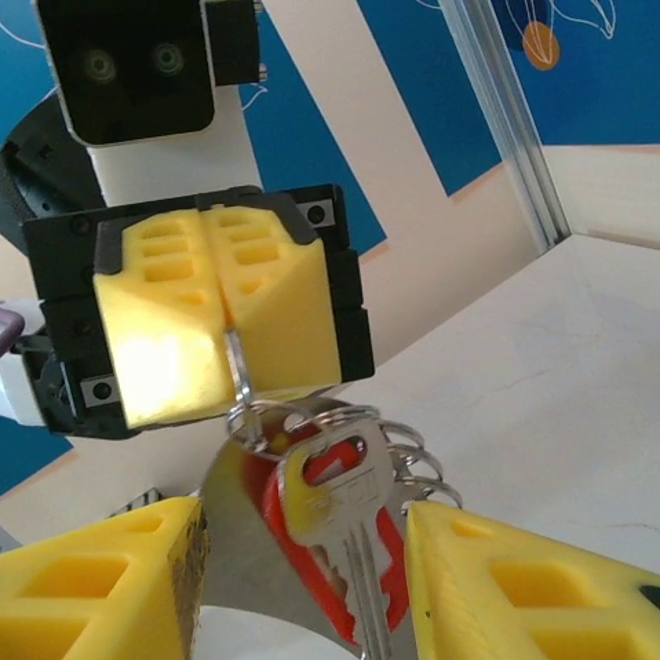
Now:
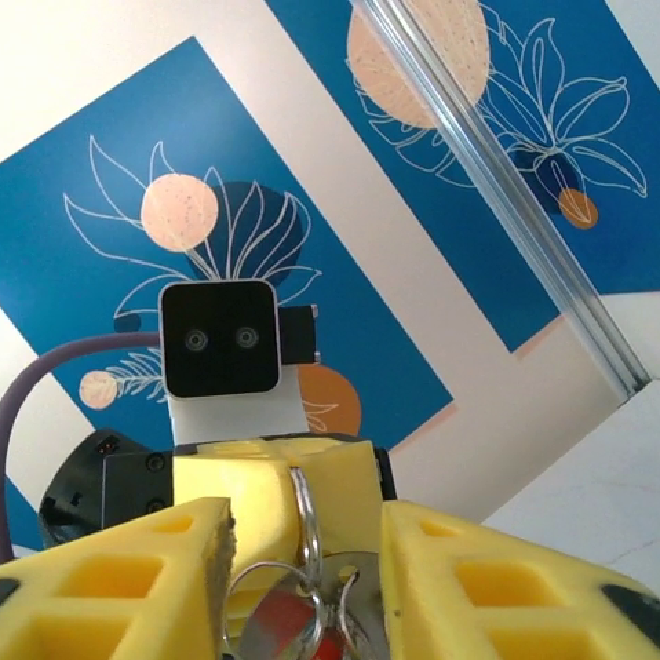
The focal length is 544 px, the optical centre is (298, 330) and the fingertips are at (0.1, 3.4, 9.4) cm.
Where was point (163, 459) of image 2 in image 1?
[89, 221]
